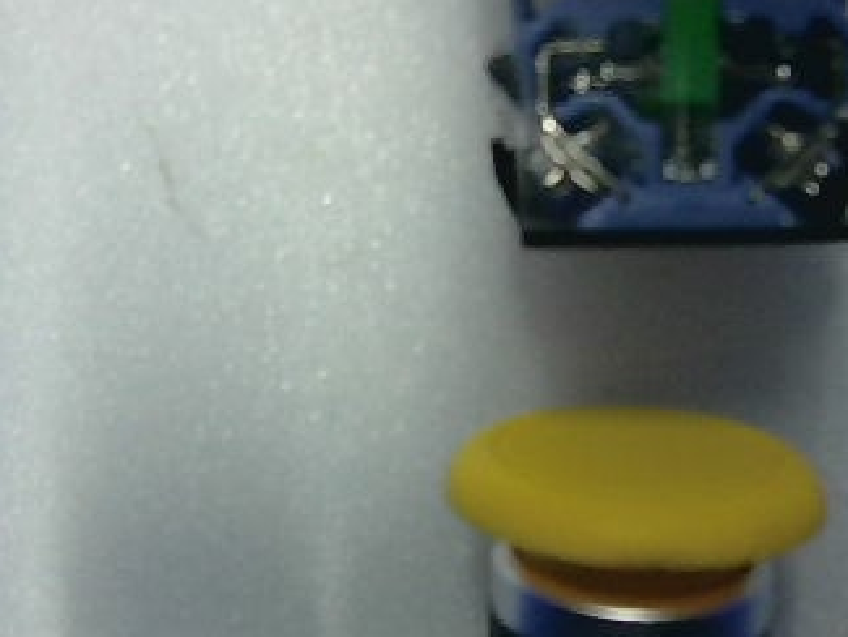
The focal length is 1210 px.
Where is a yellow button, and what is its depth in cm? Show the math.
Position in the image: (658, 489)
Edges: (450, 488), (820, 488)
Apparent size = 820 - 450 = 370 px
Actual size ~ 3.9 cm
Distance = focal length * actual size / apparent size = 1210 * 3.9 / 370 = 12.8 cm
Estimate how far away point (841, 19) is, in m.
0.11
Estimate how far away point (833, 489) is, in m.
0.15
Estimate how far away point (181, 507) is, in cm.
14.8
